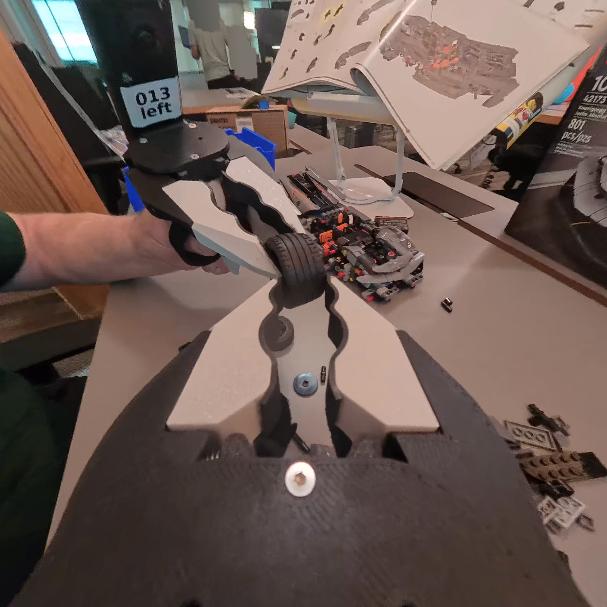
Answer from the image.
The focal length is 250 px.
I want to know how far the stand at [369, 190] is from the spot at [273, 312].
558 mm
how far away is the metal washer at [305, 383] from the wheel at [295, 269]
147 mm
Estimate the true distance between the spot at [263, 153] and the spot at [241, 216].
377 mm
